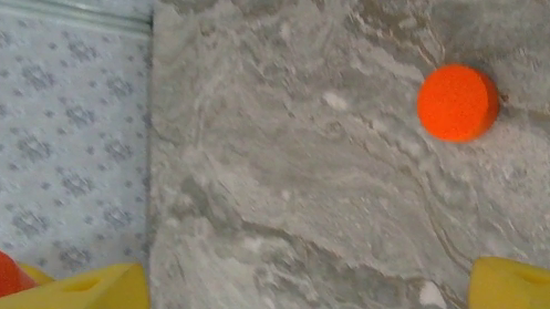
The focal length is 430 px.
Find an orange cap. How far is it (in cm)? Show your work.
Location: (458, 98)
Endpoints: (417, 103), (498, 103)
Size in pixels = 498 − 417 = 81 px
Physical size ≈ 5.3 cm
Distance = focal length × physical size ÷ size in pixels = 430 × 5.3 ÷ 81 = 28.1 cm
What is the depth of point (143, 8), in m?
0.79
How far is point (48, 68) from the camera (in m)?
0.71
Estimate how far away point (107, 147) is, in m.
0.75
